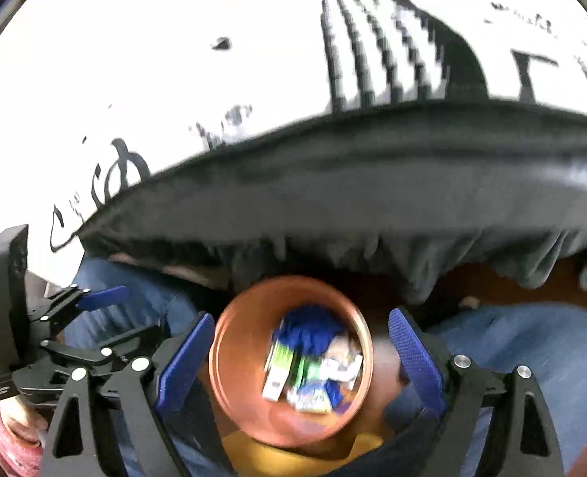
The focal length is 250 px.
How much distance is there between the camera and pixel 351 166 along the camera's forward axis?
0.517ft

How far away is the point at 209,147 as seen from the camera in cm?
15.6

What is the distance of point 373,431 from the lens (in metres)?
0.396

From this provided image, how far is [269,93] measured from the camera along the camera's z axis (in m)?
0.139

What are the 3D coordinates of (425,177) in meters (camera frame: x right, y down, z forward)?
(0.092, -0.044, 0.151)

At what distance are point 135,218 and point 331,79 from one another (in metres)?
0.263

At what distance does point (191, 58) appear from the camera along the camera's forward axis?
0.575ft

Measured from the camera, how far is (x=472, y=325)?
0.182 meters

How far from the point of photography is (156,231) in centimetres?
32.0

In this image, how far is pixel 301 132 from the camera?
13.8 cm

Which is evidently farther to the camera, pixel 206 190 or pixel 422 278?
pixel 422 278

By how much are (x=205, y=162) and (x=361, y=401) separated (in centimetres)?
30.1

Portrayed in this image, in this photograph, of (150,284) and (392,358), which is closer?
(150,284)

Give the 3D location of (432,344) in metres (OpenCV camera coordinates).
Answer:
(0.051, 0.039, 0.074)

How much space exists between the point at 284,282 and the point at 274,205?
0.161 m

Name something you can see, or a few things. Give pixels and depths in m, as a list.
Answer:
- tablecloth (340, 202): 0.197 m
- white printed cloth (160, 70): 0.190 m
- cartons (278, 372): 0.366 m
- round orange plastic bin (236, 406): 0.304 m

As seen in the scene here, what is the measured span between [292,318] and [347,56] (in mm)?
382

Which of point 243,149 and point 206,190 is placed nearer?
point 243,149
